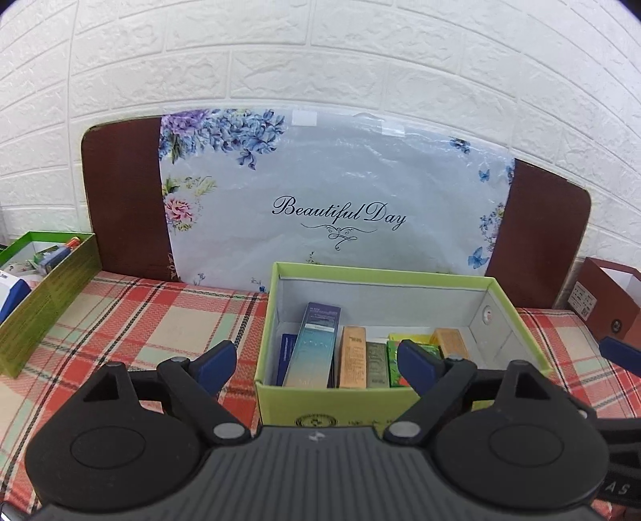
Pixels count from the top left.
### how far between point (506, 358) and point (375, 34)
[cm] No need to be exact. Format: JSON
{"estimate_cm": 42}

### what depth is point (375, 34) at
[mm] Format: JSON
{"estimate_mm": 275}

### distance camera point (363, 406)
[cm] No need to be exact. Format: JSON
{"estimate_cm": 21}

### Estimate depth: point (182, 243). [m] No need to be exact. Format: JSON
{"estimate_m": 0.40}

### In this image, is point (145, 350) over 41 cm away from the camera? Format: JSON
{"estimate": false}

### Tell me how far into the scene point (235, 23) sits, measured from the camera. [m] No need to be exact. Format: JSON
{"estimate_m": 0.27}

